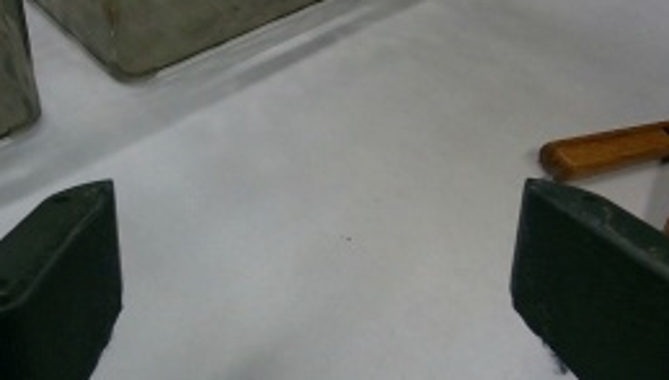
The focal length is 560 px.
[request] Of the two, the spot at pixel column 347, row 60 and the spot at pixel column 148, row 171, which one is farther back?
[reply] The spot at pixel column 347, row 60.
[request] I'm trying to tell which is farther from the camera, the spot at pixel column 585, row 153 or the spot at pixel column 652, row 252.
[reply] The spot at pixel column 585, row 153.
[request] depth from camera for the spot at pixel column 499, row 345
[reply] 6.6 inches.
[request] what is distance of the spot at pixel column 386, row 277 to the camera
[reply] 6.9 inches.
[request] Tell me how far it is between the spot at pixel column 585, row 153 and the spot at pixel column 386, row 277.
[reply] 3.9 inches.
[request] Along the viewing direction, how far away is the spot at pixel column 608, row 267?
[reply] 3.1 inches.
